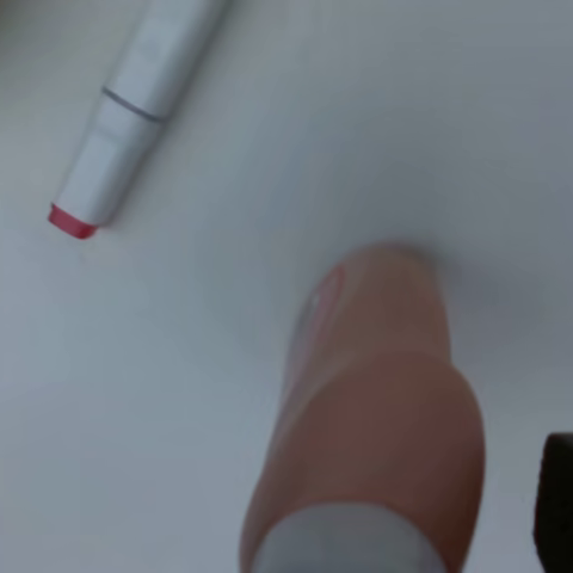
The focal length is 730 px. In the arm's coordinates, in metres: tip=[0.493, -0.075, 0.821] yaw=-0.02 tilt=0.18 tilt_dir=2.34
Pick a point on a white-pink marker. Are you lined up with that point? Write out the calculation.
White-pink marker: pixel (143, 108)
Spot straight below the gripper: (251, 470)
Error right in the image: about -0.033 m
Error up in the image: about 0.055 m
Image right, in the arm's axes = (cos(yaw), sin(yaw)) = (cos(-0.02), sin(-0.02)) = (1.000, -0.020)
Image up, in the arm's axes = (-sin(yaw), cos(yaw)) = (0.020, 1.000)
Move = error right * image right + error up * image up = -0.033 * (1.000, -0.020) + 0.055 * (0.020, 1.000) = (-0.032, 0.056) m
Goal = tip + move = (0.493, -0.075) + (-0.032, 0.056) = (0.461, -0.019) m
Length of the move = sqrt((-0.032)^2 + 0.056^2) = 0.064 m
Lined up (within 0.02 m)? 0.064 >= 0.02, so no
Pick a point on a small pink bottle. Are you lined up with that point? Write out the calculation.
Small pink bottle: pixel (376, 418)
Spot straight below the gripper: (251, 470)
Error right in the image: about 0.019 m
Error up in the image: about 0.012 m
Image right, in the arm's axes = (cos(yaw), sin(yaw)) = (cos(-0.02), sin(-0.02)) = (1.000, -0.020)
Image up, in the arm's axes = (-sin(yaw), cos(yaw)) = (0.020, 1.000)
Move = error right * image right + error up * image up = 0.019 * (1.000, -0.020) + 0.012 * (0.020, 1.000) = (0.019, 0.012) m
Goal = tip + move = (0.493, -0.075) + (0.019, 0.012) = (0.512, -0.063) m
Length of the move = sqrt(0.019^2 + 0.012^2) = 0.022 m
Lined up (within 0.02 m)? 0.022 >= 0.02, so no
